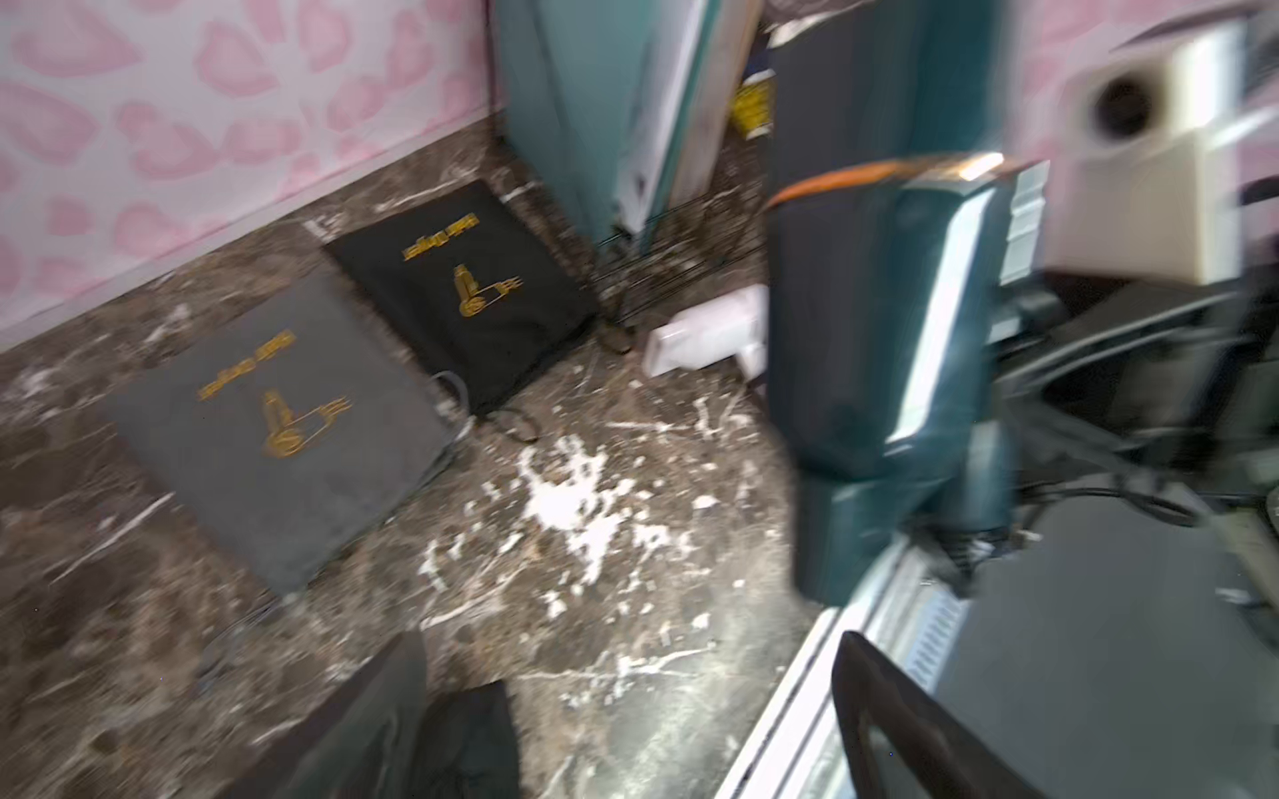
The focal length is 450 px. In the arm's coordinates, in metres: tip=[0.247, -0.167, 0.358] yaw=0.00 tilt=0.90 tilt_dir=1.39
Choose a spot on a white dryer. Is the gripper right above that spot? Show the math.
White dryer: pixel (703, 337)
Going straight down, the gripper lands at: (540, 619)
Offset right in the image: about 0.152 m
Offset up in the image: about 0.259 m
Image right, in the arm's axes = (cos(yaw), sin(yaw)) = (cos(0.00), sin(0.00)) = (1.000, 0.000)
Image up, in the arm's axes = (-sin(yaw), cos(yaw)) = (0.000, 1.000)
Move = offset right * image right + offset up * image up = 0.152 * (1.000, 0.000) + 0.259 * (0.000, 1.000) = (0.152, 0.259) m
Target = tip + move = (0.247, -0.167) + (0.152, 0.259) = (0.399, 0.092) m
Distance to move = sqrt(0.152^2 + 0.259^2) = 0.300 m
Lined up (within 0.02 m)? 0.300 >= 0.02, so no
